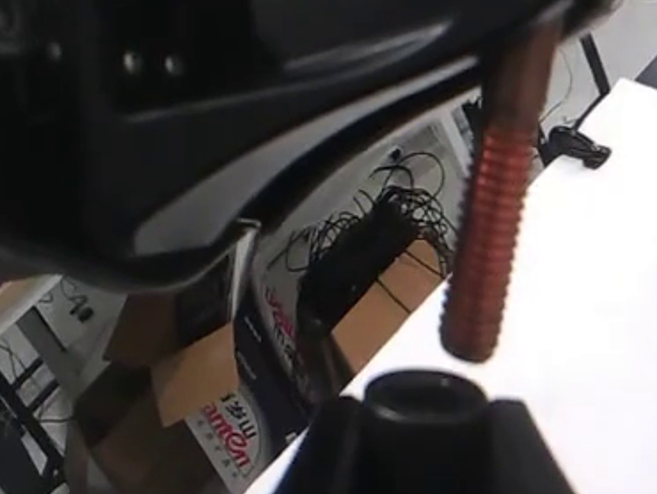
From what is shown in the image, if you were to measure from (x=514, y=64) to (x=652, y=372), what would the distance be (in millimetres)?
402

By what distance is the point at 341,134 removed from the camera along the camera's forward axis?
10.5 centimetres

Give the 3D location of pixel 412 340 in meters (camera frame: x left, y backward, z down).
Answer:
(-0.057, -0.597, 0.063)

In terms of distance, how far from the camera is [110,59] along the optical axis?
4.18 inches

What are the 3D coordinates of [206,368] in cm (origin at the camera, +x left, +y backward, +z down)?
(14.4, -109.9, 14.6)

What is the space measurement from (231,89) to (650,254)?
45.6 cm

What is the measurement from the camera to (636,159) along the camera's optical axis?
569mm

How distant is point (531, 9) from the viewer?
0.286ft

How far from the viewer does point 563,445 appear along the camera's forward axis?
0.458 metres

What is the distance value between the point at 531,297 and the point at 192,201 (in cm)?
46.6

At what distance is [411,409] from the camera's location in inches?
4.02

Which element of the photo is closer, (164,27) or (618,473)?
(164,27)

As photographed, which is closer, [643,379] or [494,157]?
[494,157]

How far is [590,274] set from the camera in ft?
1.732

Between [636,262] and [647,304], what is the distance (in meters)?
0.035

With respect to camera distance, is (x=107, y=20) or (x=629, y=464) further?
(x=629, y=464)

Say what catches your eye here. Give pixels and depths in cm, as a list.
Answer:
- black sleeve [425, 402]: 10.4 cm

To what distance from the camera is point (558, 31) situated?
0.297ft
